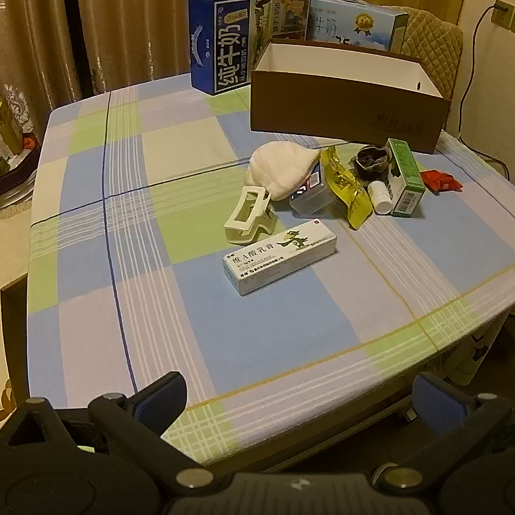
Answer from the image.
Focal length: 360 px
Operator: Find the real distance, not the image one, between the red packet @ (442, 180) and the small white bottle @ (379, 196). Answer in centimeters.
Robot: 13.4
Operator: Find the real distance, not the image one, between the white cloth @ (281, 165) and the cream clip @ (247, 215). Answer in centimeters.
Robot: 7.8
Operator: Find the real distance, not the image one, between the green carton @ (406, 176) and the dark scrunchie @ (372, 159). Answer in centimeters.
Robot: 5.9
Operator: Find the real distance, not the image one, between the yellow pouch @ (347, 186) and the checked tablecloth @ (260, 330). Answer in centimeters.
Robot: 22.0
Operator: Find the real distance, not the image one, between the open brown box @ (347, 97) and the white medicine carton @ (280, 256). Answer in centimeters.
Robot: 33.2
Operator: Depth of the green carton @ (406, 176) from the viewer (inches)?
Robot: 17.4
